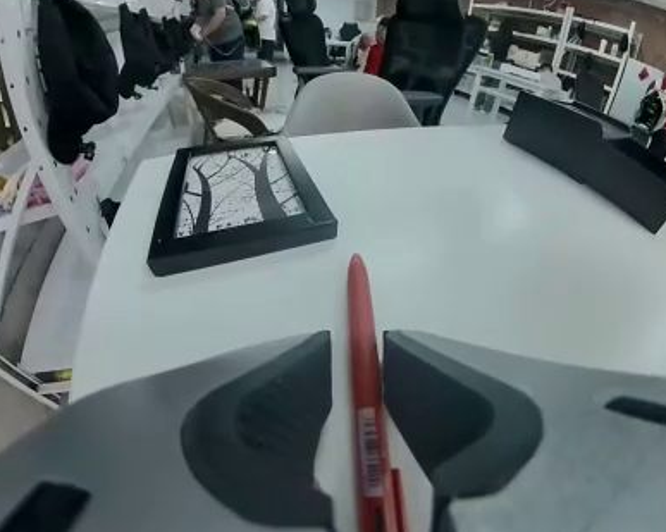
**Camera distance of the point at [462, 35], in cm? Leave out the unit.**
60.6

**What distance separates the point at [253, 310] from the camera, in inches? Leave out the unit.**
5.2

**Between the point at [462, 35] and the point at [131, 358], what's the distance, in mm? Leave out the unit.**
1111

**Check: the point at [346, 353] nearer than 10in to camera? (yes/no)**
Yes.

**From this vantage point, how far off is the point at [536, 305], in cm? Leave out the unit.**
13.5

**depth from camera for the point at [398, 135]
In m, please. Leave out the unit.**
0.294

